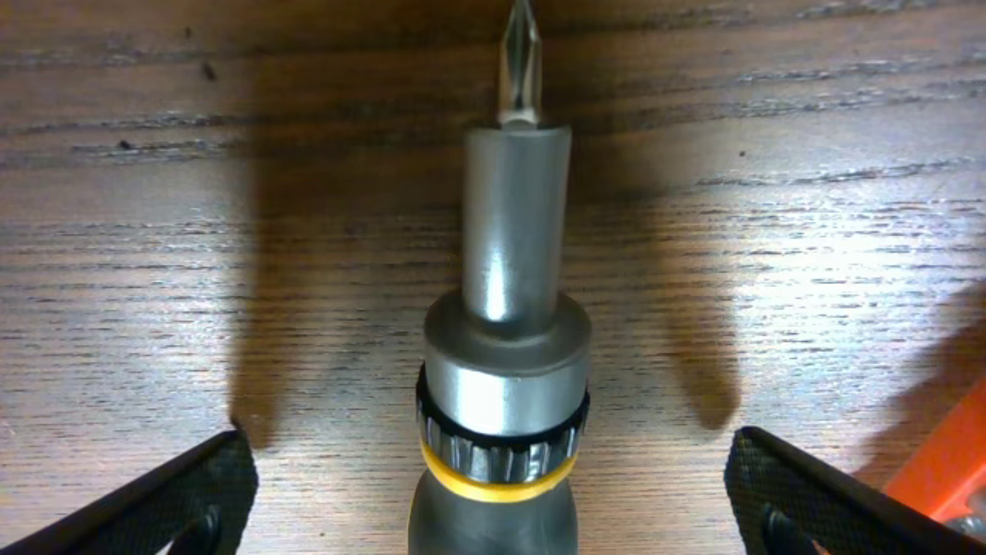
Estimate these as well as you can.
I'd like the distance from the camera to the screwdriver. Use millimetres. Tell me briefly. The screwdriver lies at roughly 61 mm from the camera.
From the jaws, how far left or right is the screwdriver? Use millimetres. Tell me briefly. Taken left-right from the claw, the screwdriver is located 3 mm right.
